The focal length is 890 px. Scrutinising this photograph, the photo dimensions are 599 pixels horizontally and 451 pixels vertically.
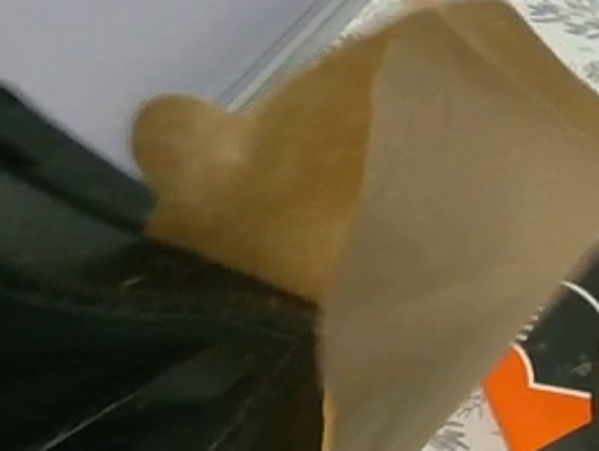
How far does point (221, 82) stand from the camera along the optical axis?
730mm

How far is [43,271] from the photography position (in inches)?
4.28

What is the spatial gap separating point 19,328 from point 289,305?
41 millimetres

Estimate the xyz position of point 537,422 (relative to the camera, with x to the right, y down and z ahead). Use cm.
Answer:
(11.4, 9.5, 41.1)

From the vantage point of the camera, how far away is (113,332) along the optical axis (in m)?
0.130

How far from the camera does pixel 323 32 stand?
27.05 inches

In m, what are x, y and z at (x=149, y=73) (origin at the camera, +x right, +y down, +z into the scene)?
(-0.107, -0.112, 0.683)

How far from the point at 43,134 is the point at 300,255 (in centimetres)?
4.0

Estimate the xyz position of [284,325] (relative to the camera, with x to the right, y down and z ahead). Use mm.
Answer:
(-2, 16, 142)

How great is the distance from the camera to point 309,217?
0.133 meters

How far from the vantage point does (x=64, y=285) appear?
0.362 ft

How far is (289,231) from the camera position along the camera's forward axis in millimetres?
136

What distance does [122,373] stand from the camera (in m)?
0.137

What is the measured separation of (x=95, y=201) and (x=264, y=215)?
0.024 m

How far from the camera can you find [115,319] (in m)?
0.125
